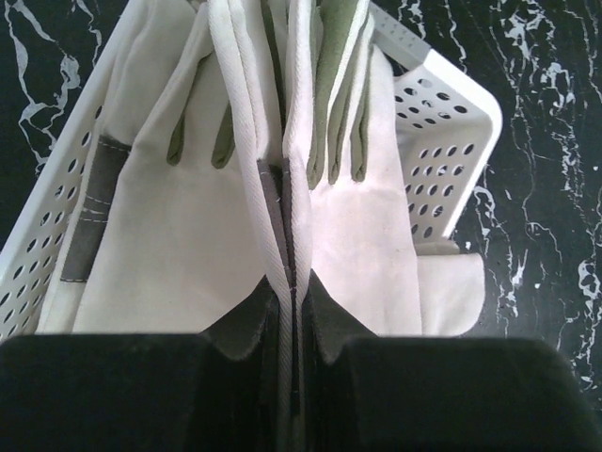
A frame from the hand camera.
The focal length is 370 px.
From the lens, the spot at pixel (269,265) is about 11.3 centimeters away.
Seen from the camera, the spot at pixel (152,128) lies at a depth of 18.7 centimeters.
Measured from the camera, the spot at pixel (371,149) is 19.7 centimeters away.
The spot at pixel (45,244) has a depth from the camera of 19.5 centimeters.
Along the camera's viewing axis, the spot at pixel (37,314) is 22.1 centimeters out.
Relative to the camera, the spot at pixel (422,325) sits at a depth of 20.4 centimeters.
From the look of it, the spot at pixel (99,186) is 18.6 centimeters from the camera.
The distance of the spot at pixel (269,265) from the spot at pixel (99,186) is about 12.1 centimeters.
